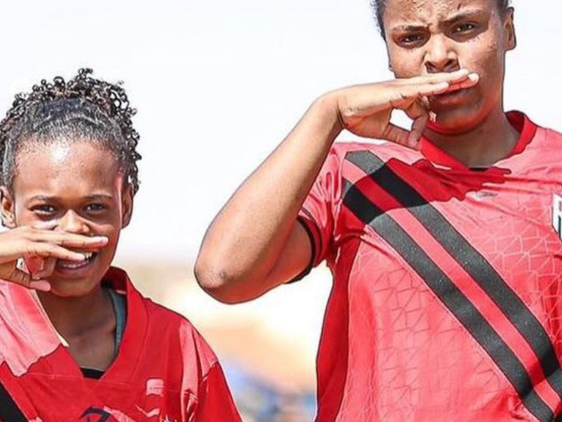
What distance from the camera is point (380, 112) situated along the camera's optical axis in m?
7.61

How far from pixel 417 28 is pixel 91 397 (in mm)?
1329

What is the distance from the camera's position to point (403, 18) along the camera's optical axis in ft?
25.5

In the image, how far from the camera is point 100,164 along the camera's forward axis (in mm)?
8606

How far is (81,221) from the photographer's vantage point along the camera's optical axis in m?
8.42

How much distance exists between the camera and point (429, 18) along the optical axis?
769 cm

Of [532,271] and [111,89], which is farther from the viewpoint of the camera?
[111,89]

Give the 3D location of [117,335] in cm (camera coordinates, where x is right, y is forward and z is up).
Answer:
(-38, 875, -29)

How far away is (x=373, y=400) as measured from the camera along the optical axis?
7599mm

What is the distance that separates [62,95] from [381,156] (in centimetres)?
144

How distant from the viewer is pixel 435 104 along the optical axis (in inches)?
304

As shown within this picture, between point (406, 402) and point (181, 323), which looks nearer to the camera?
point (406, 402)

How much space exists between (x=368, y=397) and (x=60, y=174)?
1.23 m

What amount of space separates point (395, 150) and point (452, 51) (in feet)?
1.22

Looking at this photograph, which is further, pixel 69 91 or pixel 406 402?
pixel 69 91

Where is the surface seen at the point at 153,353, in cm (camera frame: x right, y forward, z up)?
(-29, 873, -33)

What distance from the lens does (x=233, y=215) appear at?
7562 millimetres

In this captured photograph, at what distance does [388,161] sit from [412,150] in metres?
0.07

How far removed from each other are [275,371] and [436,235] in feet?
227

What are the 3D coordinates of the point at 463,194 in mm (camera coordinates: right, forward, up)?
(373, 7781, 34)

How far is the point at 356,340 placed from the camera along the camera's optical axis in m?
7.72
